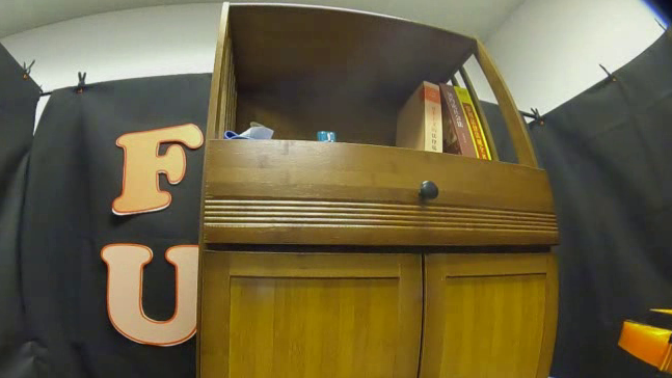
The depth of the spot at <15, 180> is 63.1 centimeters.
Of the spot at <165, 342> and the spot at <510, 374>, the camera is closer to the spot at <510, 374>.
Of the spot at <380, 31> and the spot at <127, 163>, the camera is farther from the spot at <127, 163>.
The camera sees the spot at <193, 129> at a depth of 97.5 centimeters.
